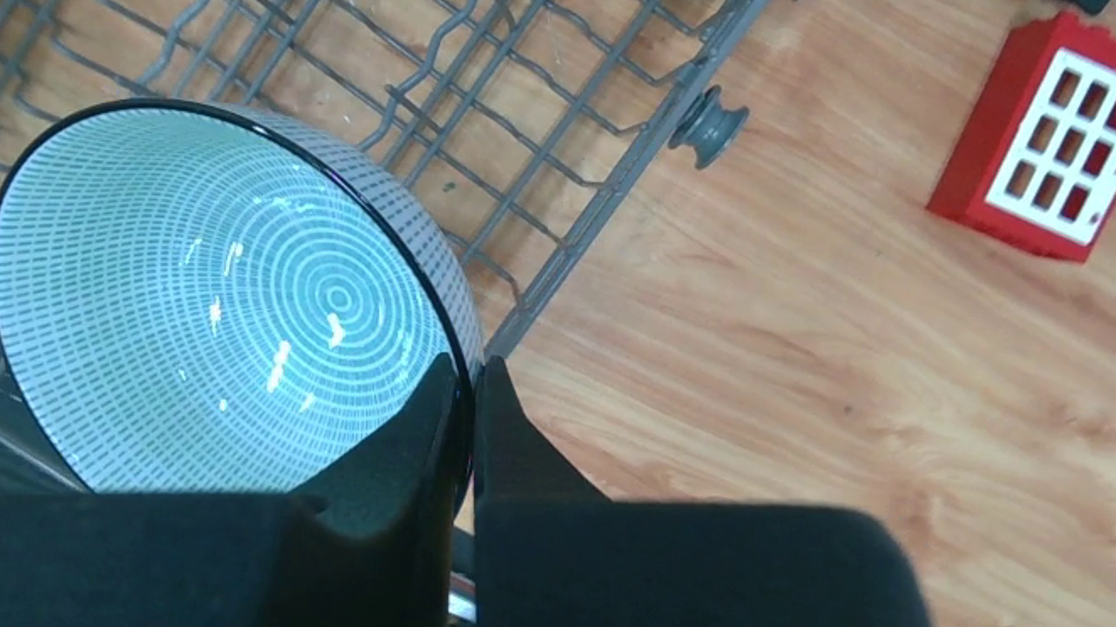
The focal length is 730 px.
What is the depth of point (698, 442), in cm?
37.6
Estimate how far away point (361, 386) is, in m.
0.18
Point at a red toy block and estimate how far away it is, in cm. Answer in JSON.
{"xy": [1081, 88], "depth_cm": 32.2}
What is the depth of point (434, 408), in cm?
11.0
